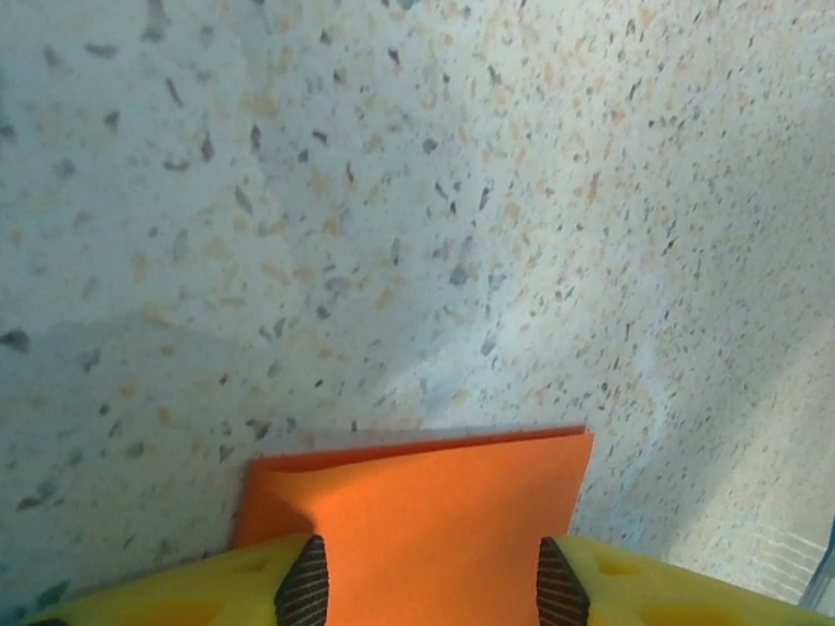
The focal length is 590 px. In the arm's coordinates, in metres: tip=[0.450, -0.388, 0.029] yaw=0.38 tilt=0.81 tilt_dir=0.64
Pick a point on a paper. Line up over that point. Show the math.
Paper: pixel (424, 526)
Spot straight below the gripper: (373, 523)
Error right in the picture ≈ 0.012 m
Error up in the picture ≈ -0.007 m
Picture right, in the arm's axes = (cos(yaw), sin(yaw)) = (cos(0.38), sin(0.38)) = (0.929, 0.371)
Picture up, in the arm's axes = (-sin(yaw), cos(yaw)) = (-0.371, 0.929)
Move = error right · picture right + error up · picture up = 0.012 · (0.929, 0.371) + (-0.007) · (-0.371, 0.929) = (0.014, -0.002) m
Target = tip + move = (0.450, -0.388) + (0.014, -0.002) = (0.464, -0.390) m
Length of the move = √(0.014² + (-0.002)²) = 0.014 m
Lined up to begin with (within 0.02 m)? 0.014 < 0.02, so yes
